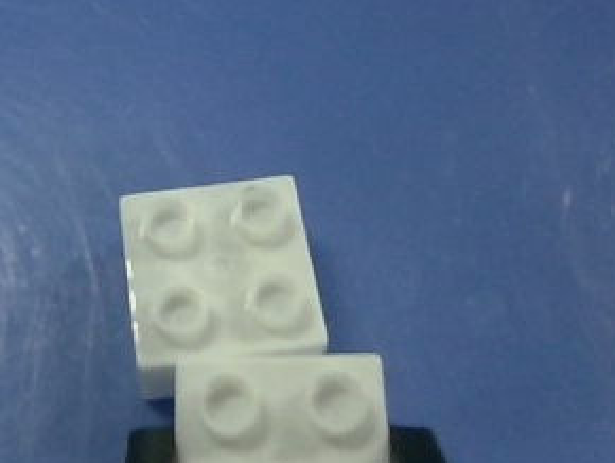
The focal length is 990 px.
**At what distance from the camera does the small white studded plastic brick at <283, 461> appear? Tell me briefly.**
It's 0.153 m away.

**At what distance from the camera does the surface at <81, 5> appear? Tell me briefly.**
It's 0.215 m away.

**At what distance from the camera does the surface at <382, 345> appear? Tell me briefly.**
It's 0.190 m away.

